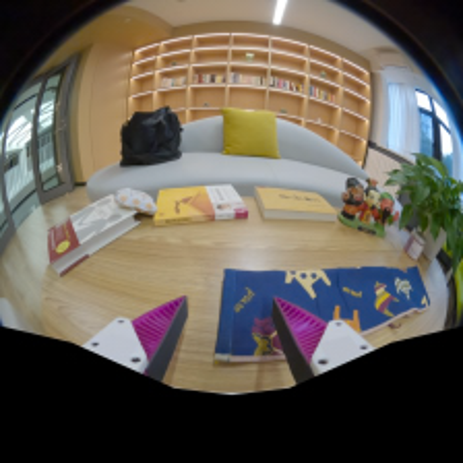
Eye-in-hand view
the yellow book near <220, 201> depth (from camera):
41.9 centimeters.
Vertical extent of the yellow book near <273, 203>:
2.6 centimeters.
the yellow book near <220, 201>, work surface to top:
1.9 centimeters.
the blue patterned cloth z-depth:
21.8 centimeters.
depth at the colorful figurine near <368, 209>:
39.0 centimeters.
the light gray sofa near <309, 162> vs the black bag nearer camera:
The black bag.
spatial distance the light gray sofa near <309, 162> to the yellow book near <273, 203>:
108.4 centimeters.
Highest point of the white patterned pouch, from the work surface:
6.5 centimeters.
